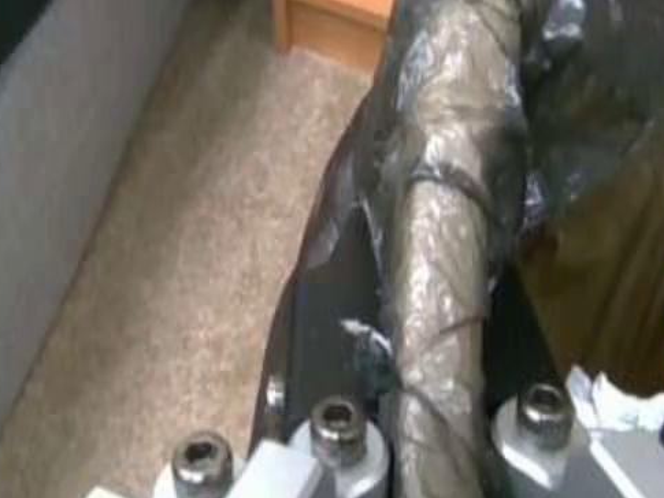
What's the 3D distance pixel (x=104, y=383) to pixel (x=23, y=480)?
[a] 0.134 meters [b] 0.077 meters
b
In terms of depth, which comes first from the camera: pixel (x=284, y=186) or pixel (x=29, y=478)?
[a] pixel (x=284, y=186) [b] pixel (x=29, y=478)
b
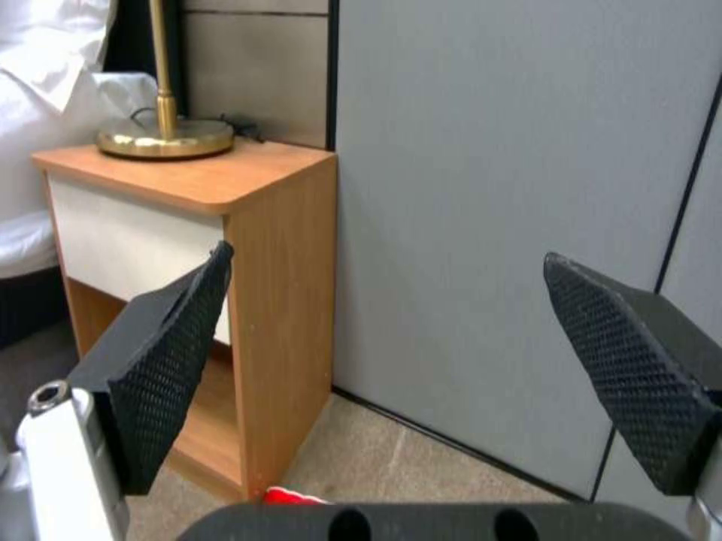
What's the 3D distance pixel (x=516, y=30) to pixel (x=114, y=399)?
[a] 0.857 meters [b] 0.311 meters [c] 0.611 meters [d] 0.436 meters
c
In terms of depth, which comes first from the camera: pixel (x=114, y=399) or pixel (x=420, y=424)?
[a] pixel (x=114, y=399) [b] pixel (x=420, y=424)
a
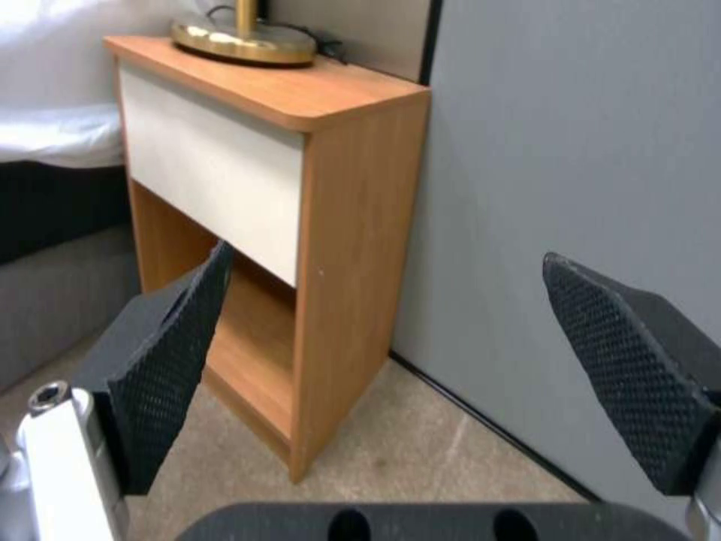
What's the 3D distance pixel (x=534, y=352) to pixel (x=651, y=501)?
[a] 0.234 meters [b] 0.336 meters
a
In terms of depth, which comes first from the camera: pixel (x=534, y=352) or pixel (x=230, y=183)?
[a] pixel (x=230, y=183) [b] pixel (x=534, y=352)
a
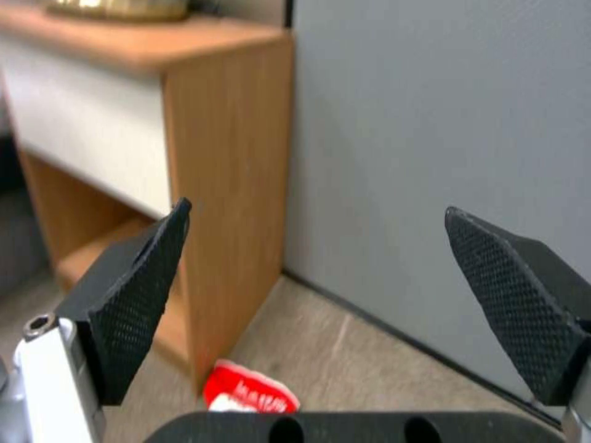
What's the 3D distance pixel (x=26, y=275) to pixel (x=43, y=118)?
[a] 0.633 meters [b] 0.375 meters
b
